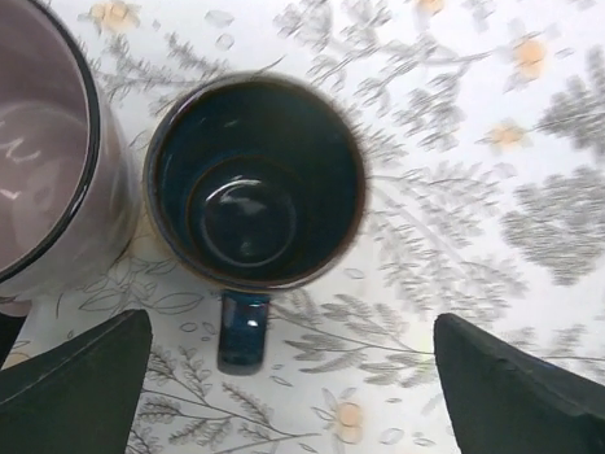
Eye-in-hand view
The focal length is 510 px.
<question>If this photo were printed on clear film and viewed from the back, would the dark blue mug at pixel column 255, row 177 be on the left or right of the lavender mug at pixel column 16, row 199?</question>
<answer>left</answer>
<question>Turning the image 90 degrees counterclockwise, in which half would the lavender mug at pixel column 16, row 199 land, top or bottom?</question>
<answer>bottom</answer>
